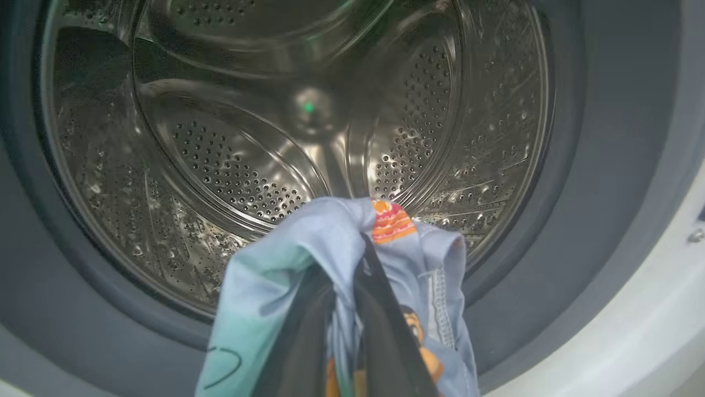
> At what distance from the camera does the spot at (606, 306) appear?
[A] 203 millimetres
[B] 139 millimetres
B
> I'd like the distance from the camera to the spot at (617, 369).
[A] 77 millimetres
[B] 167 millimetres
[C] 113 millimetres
B
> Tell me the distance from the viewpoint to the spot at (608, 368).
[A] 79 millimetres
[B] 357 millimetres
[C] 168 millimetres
C
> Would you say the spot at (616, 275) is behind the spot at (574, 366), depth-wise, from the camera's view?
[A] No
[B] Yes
A
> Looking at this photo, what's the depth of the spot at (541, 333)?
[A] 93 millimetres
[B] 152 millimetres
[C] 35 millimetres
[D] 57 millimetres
B
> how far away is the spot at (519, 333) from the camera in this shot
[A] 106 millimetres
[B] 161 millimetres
B
